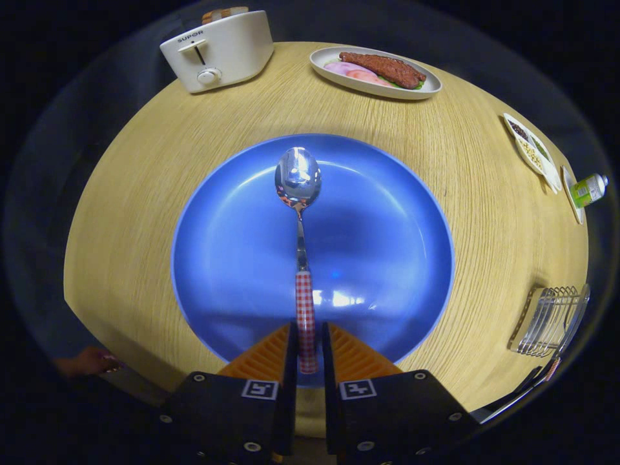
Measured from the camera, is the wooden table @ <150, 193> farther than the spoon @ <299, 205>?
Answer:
Yes
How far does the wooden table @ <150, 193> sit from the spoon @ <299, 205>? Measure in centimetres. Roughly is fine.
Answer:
The actual distance between the spoon @ <299, 205> and the wooden table @ <150, 193> is close to 18 centimeters.
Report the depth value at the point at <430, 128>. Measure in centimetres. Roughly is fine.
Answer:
From the lens, the point at <430, 128> is about 19 centimeters away.
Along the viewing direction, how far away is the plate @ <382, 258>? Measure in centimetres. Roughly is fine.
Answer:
The range from the camera to the plate @ <382, 258> is 15 centimeters.
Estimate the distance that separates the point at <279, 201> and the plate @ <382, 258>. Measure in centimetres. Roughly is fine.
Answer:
The point at <279, 201> and the plate @ <382, 258> are 9 centimeters apart.
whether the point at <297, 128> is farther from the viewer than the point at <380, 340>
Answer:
Yes
